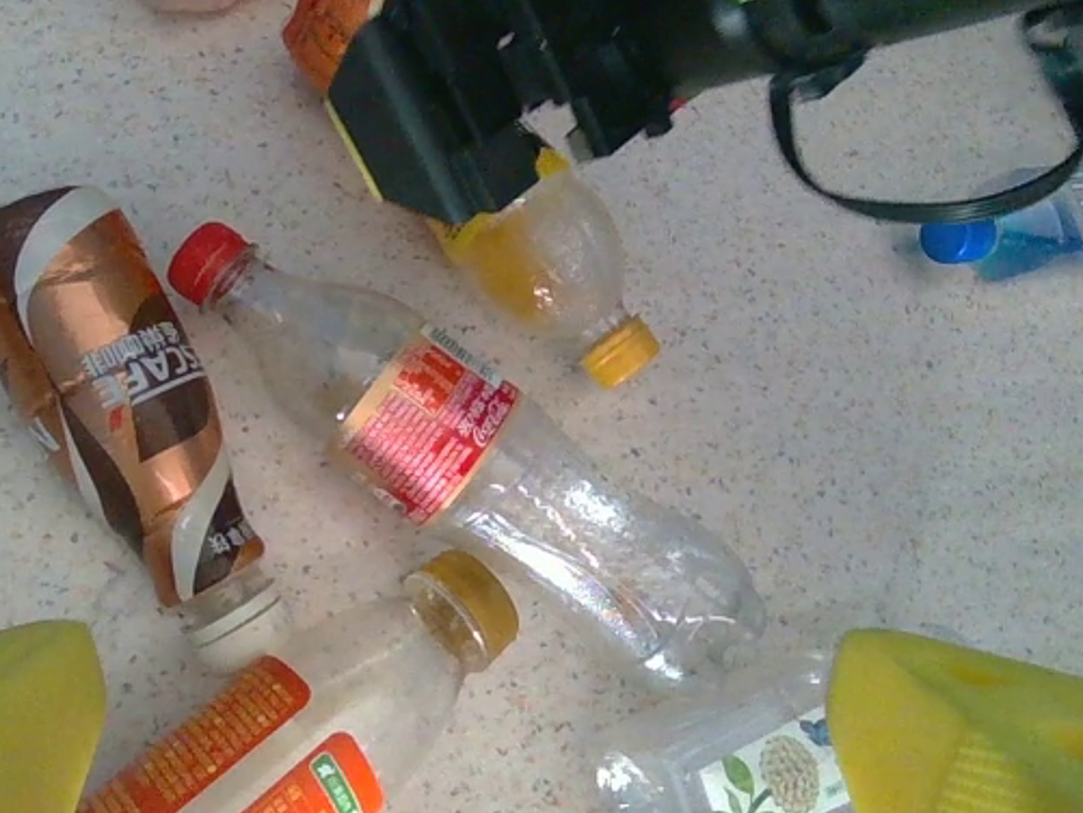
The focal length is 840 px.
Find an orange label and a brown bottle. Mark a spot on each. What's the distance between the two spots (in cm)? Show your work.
Orange label: pixel (269, 692), depth ≈ 24.6 cm
Brown bottle: pixel (57, 288), depth ≈ 25.7 cm
Gap in the image plane ≈ 13.7 cm
Depth gap = 25.7 - 24.6 = 1.1 cm
Distance = sqrt(gap in the image plane^2 + depth gap^2) = sqrt(13.7^2 + 1.1^2) = 13.7 cm
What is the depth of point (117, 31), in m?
0.361
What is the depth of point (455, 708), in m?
0.308
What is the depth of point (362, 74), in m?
0.228
